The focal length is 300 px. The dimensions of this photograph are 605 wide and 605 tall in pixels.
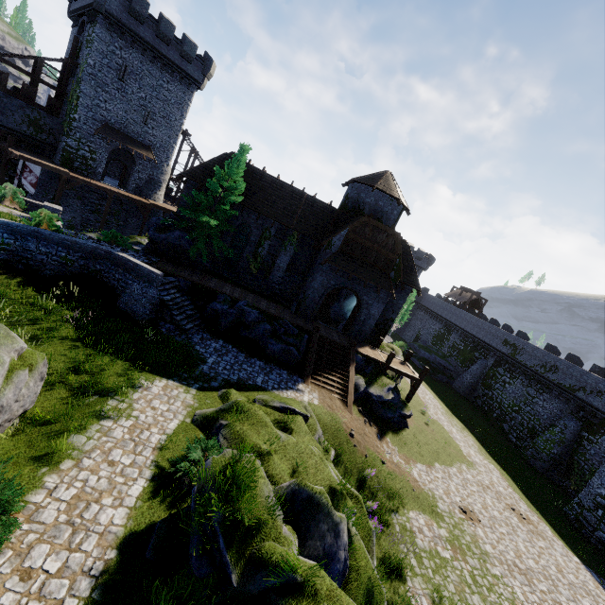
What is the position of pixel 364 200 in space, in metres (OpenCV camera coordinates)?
(5.24, -8.59, 25.58)

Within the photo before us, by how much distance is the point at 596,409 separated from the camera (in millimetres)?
27141

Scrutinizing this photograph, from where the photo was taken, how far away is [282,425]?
13.0m

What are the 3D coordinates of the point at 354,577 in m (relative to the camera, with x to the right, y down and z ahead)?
(1.57, 8.23, 9.06)

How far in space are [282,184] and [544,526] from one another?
3063cm

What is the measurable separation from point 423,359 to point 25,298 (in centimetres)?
4507

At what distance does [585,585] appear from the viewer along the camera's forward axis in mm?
16094

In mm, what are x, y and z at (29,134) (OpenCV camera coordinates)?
(-25849, -15904, 28672)

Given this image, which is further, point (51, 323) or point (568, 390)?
point (568, 390)

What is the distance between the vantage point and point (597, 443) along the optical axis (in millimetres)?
26406

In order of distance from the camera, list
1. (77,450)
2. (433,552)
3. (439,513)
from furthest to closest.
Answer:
(439,513), (433,552), (77,450)

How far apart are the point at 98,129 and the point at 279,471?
1415 inches

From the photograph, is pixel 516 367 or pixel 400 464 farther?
pixel 516 367

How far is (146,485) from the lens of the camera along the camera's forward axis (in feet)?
26.0

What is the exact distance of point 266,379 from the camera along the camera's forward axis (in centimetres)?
1662

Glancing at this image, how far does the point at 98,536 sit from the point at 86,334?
9.32 m

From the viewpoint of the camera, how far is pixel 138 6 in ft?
90.2

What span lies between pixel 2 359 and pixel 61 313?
26.3ft

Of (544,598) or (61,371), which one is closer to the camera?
(61,371)

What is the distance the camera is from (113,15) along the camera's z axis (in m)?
27.1

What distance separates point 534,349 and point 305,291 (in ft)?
97.4

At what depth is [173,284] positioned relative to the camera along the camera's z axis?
1866cm

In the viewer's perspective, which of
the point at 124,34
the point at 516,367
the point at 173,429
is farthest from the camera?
the point at 516,367
